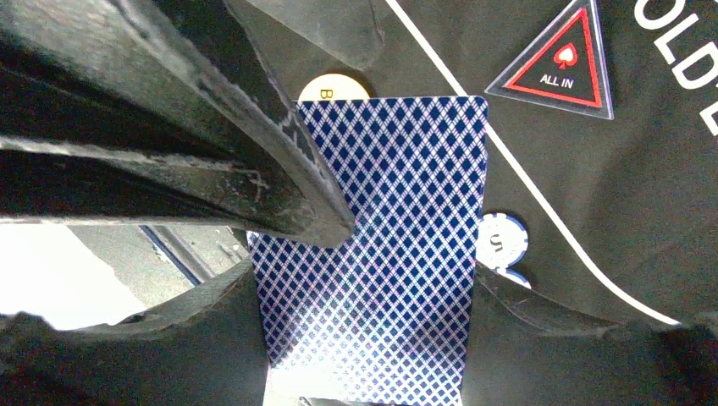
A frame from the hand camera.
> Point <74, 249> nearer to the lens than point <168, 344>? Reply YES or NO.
NO.
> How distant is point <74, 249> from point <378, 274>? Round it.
33 centimeters.
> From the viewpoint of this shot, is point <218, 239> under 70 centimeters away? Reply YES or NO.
YES.
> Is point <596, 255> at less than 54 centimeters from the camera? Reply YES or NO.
YES.
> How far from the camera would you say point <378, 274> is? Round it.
10 centimeters.
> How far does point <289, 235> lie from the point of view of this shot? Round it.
9 centimeters.
